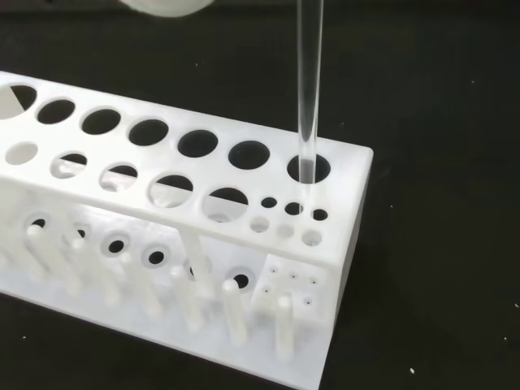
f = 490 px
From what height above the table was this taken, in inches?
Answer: 10.9
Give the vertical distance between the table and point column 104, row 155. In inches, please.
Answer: 3.5
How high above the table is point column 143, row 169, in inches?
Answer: 3.5
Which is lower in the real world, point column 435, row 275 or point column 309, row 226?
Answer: point column 435, row 275
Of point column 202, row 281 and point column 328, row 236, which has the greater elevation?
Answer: point column 328, row 236
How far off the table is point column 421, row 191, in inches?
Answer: 0.0
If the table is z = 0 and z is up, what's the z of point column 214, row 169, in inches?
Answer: 3.5
